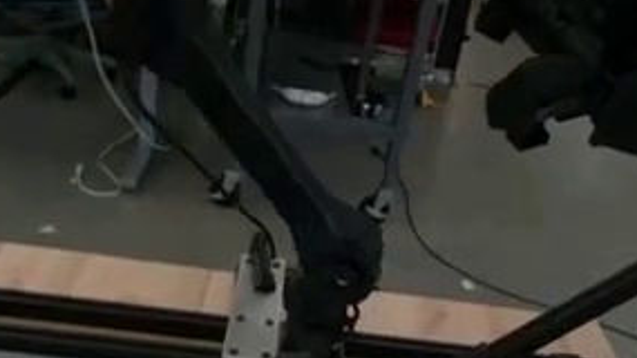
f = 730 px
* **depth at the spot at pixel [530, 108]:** 18 inches.
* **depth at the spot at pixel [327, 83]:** 129 inches.
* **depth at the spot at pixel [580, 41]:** 19 inches.
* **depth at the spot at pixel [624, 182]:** 148 inches.
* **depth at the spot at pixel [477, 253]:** 111 inches.
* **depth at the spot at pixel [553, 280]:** 106 inches.
